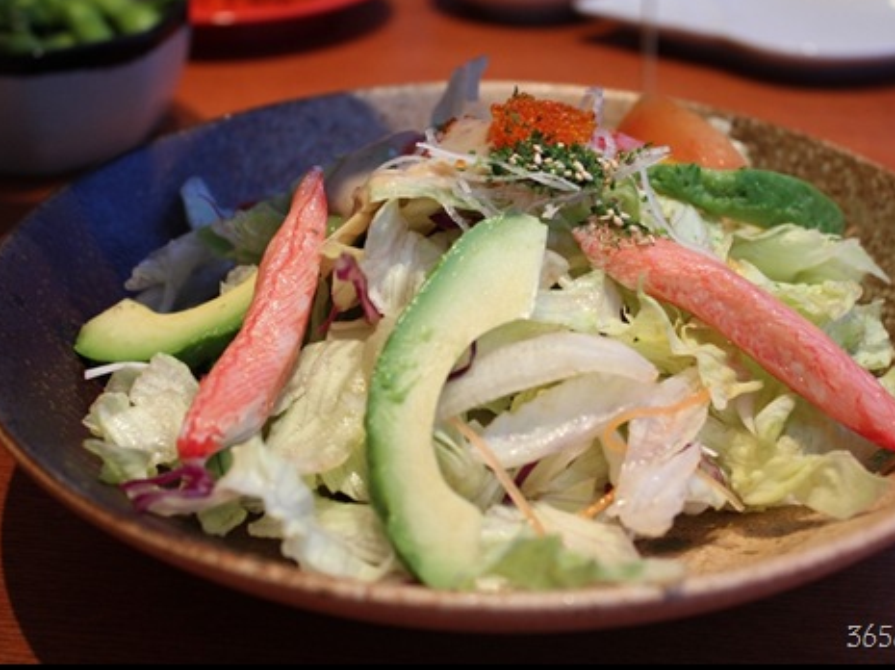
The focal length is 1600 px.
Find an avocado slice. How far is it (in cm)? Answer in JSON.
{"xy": [420, 380], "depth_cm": 32.4}
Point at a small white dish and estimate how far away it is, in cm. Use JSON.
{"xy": [792, 12], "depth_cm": 66.0}
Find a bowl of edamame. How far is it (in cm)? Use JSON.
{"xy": [52, 66], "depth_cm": 48.1}
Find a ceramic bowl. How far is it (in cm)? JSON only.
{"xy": [711, 543], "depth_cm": 33.4}
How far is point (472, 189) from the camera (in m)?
0.358
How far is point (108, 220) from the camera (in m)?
0.403
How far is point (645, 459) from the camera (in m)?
0.335
